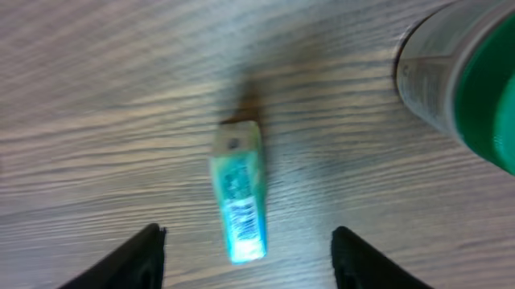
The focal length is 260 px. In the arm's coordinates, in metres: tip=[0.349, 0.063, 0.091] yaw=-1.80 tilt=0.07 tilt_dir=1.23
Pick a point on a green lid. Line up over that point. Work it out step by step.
Green lid: at (485, 92)
Going straight down, the gripper lands at: (261, 169)
Error right in the image ≈ 0.076 m
Error up in the image ≈ 0.051 m
Image right, in the arm's axes = (cos(yaw), sin(yaw)) = (cos(-1.80), sin(-1.80)) = (-0.227, -0.974)
Image up, in the arm's axes = (-sin(yaw), cos(yaw)) = (0.974, -0.227)
Move = error right × image right + error up × image up = 0.076 × (-0.227, -0.974) + 0.051 × (0.974, -0.227) = (0.032, -0.086) m
New position = tip + move = (0.349, 0.063) + (0.032, -0.086) = (0.381, -0.023) m
Distance to move = √(0.032² + (-0.086)²) = 0.092 m
Lined up before moving (within 0.02 m)? 0.092 ≥ 0.02, so no
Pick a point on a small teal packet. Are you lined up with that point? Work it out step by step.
Small teal packet: at (236, 164)
Going straight down, the gripper lands at: (261, 169)
Error right in the image ≈ -0.013 m
Error up in the image ≈ 0.006 m
Image right, in the arm's axes = (cos(yaw), sin(yaw)) = (cos(-1.80), sin(-1.80)) = (-0.227, -0.974)
Image up, in the arm's axes = (-sin(yaw), cos(yaw)) = (0.974, -0.227)
Move = error right × image right + error up × image up = -0.013 × (-0.227, -0.974) + 0.006 × (0.974, -0.227) = (0.009, 0.011) m
New position = tip + move = (0.349, 0.063) + (0.009, 0.011) = (0.358, 0.074) m
Distance to move = √(0.009² + 0.011²) = 0.014 m
Lined up (within 0.02 m)? 0.014 < 0.02, so yes
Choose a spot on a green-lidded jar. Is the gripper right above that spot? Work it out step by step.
Green-lidded jar: at (456, 59)
Going straight down, the gripper lands at: (261, 169)
Error right in the image ≈ 0.076 m
Error up in the image ≈ 0.060 m
Image right, in the arm's axes = (cos(yaw), sin(yaw)) = (cos(-1.80), sin(-1.80)) = (-0.227, -0.974)
Image up, in the arm's axes = (-sin(yaw), cos(yaw)) = (0.974, -0.227)
Move = error right × image right + error up × image up = 0.076 × (-0.227, -0.974) + 0.060 × (0.974, -0.227) = (0.041, -0.088) m
New position = tip + move = (0.349, 0.063) + (0.041, -0.088) = (0.390, -0.025) m
Distance to move = √(0.041² + (-0.088)²) = 0.097 m
Lined up (within 0.02 m)? 0.097 ≥ 0.02, so no
